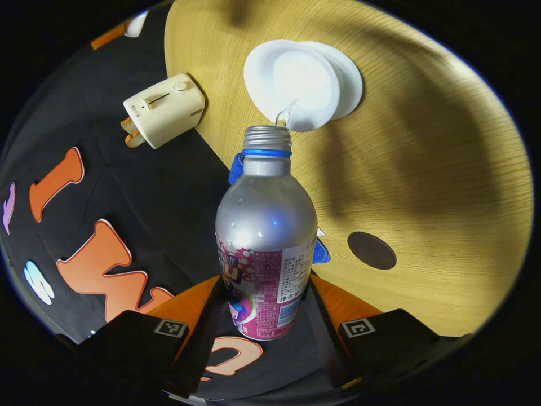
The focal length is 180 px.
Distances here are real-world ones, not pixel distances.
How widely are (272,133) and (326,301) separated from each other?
0.114m

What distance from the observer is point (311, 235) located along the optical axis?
3.75 inches

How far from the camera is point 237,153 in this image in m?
0.362

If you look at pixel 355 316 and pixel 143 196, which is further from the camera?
pixel 143 196

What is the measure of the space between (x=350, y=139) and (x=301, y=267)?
0.148 metres

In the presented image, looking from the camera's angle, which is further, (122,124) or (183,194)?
(183,194)

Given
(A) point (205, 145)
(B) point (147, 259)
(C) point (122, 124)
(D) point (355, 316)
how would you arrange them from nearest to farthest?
(D) point (355, 316)
(C) point (122, 124)
(B) point (147, 259)
(A) point (205, 145)

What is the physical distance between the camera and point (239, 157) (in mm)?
361

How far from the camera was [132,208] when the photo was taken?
1.259 feet

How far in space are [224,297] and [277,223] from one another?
84 millimetres

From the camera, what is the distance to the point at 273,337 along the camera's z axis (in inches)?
4.37

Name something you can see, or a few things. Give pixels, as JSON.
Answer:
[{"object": "tilted water bottle", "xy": [265, 237]}]

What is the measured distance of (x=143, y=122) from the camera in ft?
0.832

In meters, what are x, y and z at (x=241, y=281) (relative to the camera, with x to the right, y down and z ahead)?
(-0.016, 0.051, 0.094)

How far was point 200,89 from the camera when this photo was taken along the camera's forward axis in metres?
0.308

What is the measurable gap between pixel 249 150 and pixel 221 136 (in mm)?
364

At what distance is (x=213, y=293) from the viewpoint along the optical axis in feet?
0.335

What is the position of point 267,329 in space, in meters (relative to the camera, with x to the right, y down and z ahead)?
(-0.001, 0.108, 0.105)
